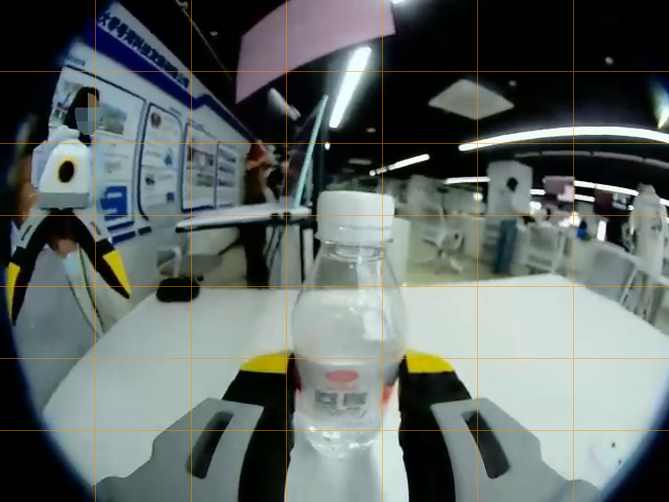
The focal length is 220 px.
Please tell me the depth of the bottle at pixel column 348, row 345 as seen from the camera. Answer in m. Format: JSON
{"result_m": 0.08}

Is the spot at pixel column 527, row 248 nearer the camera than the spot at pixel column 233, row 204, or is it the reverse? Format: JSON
{"result": "spot at pixel column 527, row 248"}

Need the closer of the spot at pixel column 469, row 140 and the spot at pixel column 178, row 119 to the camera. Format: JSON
{"result": "spot at pixel column 178, row 119"}

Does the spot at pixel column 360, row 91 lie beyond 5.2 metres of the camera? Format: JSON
{"result": false}

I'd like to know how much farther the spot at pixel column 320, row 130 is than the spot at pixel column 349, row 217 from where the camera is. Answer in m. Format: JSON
{"result_m": 0.34}

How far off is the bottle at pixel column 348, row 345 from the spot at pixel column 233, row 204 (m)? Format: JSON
{"result_m": 4.37}

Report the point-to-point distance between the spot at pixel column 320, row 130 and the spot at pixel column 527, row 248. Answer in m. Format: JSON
{"result_m": 2.84}

